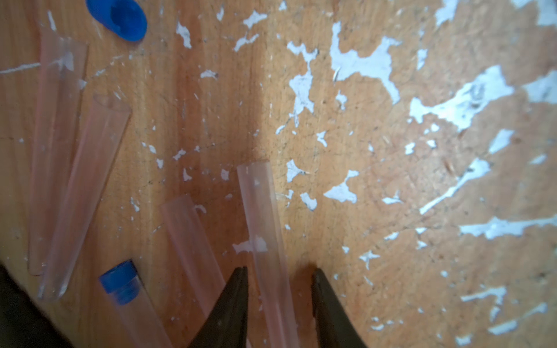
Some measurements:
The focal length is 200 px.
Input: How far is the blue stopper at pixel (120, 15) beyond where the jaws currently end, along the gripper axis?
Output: 44 mm
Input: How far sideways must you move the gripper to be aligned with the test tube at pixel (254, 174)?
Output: 14 mm left
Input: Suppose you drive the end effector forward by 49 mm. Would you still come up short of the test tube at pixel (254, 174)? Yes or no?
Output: no
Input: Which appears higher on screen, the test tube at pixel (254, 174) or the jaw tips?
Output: the test tube at pixel (254, 174)
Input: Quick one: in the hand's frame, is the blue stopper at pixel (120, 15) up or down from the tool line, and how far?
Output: 106 mm up
